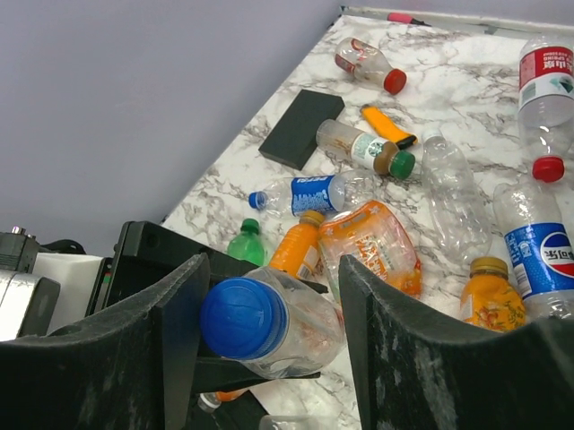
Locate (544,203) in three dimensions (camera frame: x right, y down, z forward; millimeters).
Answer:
(292, -16, 398)

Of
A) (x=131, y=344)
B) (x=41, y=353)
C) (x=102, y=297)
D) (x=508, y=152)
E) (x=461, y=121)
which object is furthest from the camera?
(x=461, y=121)

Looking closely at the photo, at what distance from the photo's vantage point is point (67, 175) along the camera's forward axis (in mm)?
617

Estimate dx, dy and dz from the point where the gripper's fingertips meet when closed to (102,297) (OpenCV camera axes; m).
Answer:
(-0.091, 0.022, 0.031)

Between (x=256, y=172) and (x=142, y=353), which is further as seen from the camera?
(x=256, y=172)

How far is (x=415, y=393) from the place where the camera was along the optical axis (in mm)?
59

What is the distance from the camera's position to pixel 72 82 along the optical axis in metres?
0.559

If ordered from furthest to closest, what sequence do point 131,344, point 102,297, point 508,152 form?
point 508,152
point 102,297
point 131,344

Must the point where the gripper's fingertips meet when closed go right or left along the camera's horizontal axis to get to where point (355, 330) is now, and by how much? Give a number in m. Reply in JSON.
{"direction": "right", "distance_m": 0.025}

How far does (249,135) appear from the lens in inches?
29.72

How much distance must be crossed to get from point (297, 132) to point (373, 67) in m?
0.179

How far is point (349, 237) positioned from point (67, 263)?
1.203 feet

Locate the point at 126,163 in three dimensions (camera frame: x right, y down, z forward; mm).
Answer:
(-317, -105, 679)

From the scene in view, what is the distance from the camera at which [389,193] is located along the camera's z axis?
1.797ft

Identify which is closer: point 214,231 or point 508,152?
point 508,152

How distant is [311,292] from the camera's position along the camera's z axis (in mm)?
208

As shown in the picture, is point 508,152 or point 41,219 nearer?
point 508,152

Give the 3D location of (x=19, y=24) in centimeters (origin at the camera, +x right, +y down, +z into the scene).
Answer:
(-37.9, -27.1, 48.8)

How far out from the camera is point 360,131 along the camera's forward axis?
56.7cm

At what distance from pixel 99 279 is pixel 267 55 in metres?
0.720

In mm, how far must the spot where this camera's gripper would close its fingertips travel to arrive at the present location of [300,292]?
53

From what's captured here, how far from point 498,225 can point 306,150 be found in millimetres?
330

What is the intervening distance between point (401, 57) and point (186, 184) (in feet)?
1.703

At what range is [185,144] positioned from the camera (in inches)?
29.34

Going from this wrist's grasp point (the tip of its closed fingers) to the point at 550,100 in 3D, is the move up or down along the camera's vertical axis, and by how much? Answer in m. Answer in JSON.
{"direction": "up", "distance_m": 0.169}

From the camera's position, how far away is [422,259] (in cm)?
48.0

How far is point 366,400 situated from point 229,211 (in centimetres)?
60.8
